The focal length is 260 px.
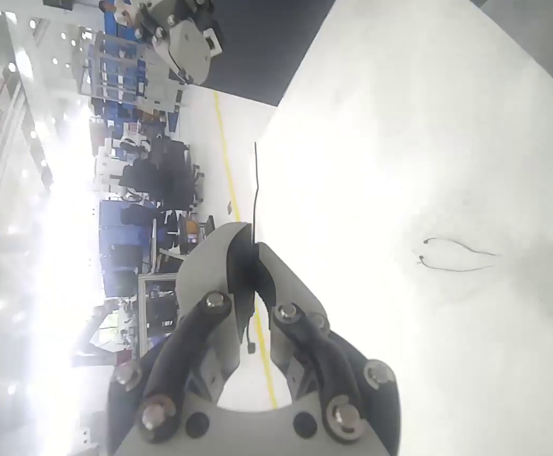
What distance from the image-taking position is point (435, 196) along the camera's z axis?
34.3 cm

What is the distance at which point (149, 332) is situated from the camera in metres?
3.153

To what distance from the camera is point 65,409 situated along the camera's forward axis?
4.390 metres

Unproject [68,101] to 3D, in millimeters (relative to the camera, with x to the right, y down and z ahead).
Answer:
(-4823, -2981, 5550)

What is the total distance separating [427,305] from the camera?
340mm

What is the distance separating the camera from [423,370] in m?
0.335

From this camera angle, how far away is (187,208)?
13.642 feet

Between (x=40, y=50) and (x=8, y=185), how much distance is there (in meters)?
2.978

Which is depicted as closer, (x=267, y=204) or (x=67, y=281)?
(x=267, y=204)

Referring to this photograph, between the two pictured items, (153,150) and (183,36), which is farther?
(153,150)

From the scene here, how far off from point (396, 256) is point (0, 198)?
286.31 inches

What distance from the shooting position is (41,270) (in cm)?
474.8

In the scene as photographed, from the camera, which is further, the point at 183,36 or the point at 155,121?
the point at 155,121

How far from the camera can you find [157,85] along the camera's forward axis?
5072 millimetres

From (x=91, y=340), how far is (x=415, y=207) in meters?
4.165

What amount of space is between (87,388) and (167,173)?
483.9cm

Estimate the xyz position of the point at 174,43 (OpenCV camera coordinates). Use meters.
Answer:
(-0.096, -0.175, 0.239)

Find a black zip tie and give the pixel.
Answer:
(256, 191)
